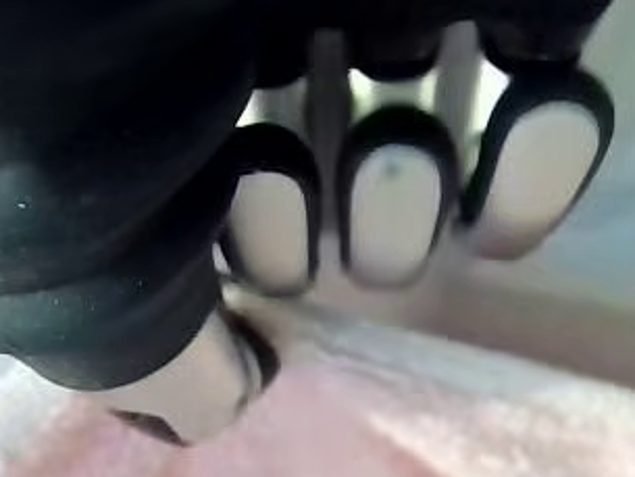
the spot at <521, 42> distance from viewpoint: 8 centimeters
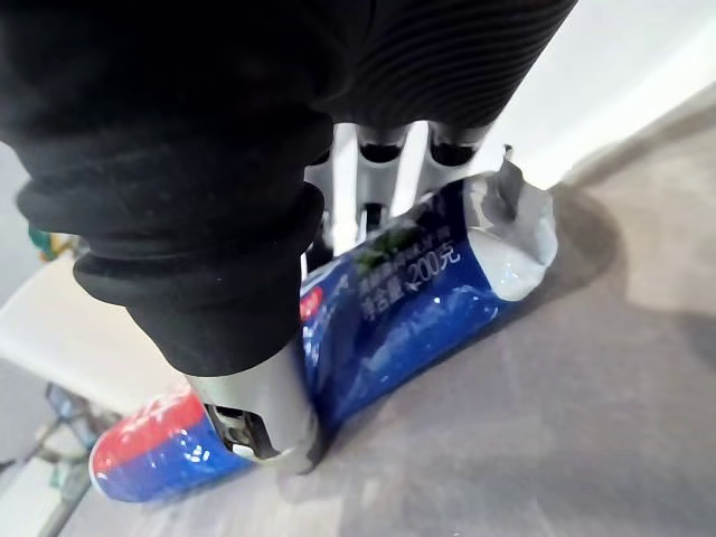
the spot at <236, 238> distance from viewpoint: 6 centimeters
